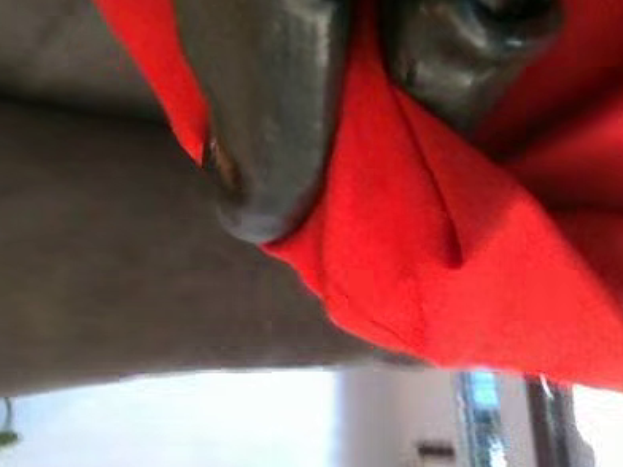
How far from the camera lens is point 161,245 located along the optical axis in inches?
19.22

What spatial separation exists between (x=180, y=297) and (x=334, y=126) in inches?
18.08

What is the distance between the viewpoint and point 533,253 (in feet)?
0.21

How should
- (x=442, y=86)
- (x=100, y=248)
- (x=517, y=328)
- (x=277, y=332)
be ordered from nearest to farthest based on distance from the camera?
(x=442, y=86)
(x=517, y=328)
(x=100, y=248)
(x=277, y=332)

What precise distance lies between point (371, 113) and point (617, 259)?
0.05 m

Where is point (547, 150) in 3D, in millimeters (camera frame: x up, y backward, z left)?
(12, -88, -34)

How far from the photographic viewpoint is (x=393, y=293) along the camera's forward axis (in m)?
0.07

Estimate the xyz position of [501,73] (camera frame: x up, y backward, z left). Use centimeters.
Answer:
(1.5, -5.9, -1.8)

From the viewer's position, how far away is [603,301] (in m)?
0.08

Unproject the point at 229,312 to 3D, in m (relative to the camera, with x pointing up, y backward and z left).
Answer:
(-0.067, -0.535, 0.069)

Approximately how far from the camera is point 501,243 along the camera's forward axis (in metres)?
0.06

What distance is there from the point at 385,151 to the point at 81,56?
1.520ft

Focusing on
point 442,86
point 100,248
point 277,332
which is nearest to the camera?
point 442,86

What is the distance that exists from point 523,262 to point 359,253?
0.02 meters

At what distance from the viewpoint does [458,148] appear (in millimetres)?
63

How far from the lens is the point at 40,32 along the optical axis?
17.66 inches

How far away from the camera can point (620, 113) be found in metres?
0.09

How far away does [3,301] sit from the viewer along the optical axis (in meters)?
0.43

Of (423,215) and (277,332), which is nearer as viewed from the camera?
(423,215)

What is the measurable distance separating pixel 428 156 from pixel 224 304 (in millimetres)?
480

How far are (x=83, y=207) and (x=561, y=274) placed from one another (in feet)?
1.42

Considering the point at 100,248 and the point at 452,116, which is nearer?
the point at 452,116
